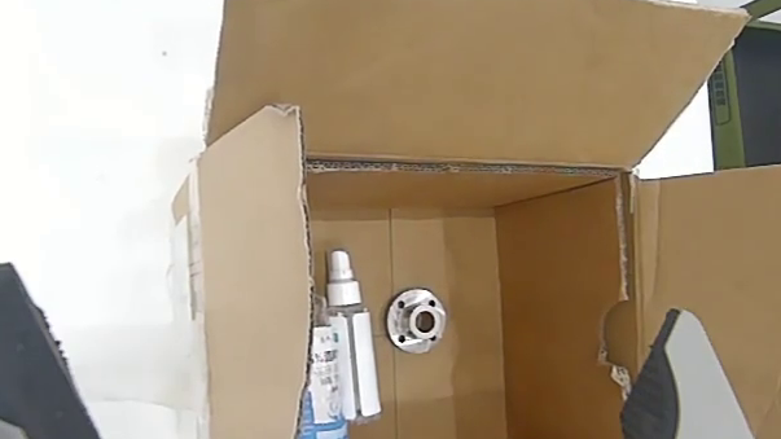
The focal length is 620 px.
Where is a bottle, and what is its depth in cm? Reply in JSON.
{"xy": [345, 302], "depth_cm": 49.6}
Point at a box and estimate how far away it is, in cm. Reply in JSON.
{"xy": [453, 126], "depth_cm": 35.9}
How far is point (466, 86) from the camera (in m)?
0.335
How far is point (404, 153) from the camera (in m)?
0.367
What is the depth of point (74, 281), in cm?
45.0
